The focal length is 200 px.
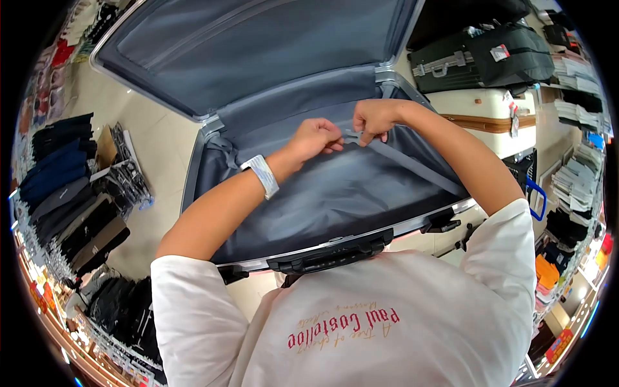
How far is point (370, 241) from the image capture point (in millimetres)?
271

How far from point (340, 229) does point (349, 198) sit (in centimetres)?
7.4

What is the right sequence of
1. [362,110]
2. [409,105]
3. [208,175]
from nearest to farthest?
1. [409,105]
2. [362,110]
3. [208,175]

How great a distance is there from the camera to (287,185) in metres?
0.512

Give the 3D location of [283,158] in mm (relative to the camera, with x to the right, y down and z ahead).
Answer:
(-47, -44, 286)

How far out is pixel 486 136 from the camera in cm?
60.3

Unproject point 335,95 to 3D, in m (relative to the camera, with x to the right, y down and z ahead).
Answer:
(0.056, -0.271, 0.535)

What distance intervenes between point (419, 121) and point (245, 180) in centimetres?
25.7

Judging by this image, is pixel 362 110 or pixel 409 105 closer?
pixel 409 105

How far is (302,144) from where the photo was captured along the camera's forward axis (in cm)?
30.3

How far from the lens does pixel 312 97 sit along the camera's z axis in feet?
1.708

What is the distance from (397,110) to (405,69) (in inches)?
46.37

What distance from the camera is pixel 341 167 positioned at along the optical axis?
19.42 inches

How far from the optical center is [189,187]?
407 mm

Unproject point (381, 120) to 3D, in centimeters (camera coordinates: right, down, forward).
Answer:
(10.4, -10.8, 29.3)

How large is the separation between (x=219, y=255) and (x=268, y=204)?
18.3 cm

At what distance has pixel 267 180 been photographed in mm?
276

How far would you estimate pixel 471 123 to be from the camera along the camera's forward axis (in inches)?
26.95

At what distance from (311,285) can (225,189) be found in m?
0.196

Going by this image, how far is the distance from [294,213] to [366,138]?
9.26 inches

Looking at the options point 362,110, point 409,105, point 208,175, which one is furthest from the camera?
point 208,175
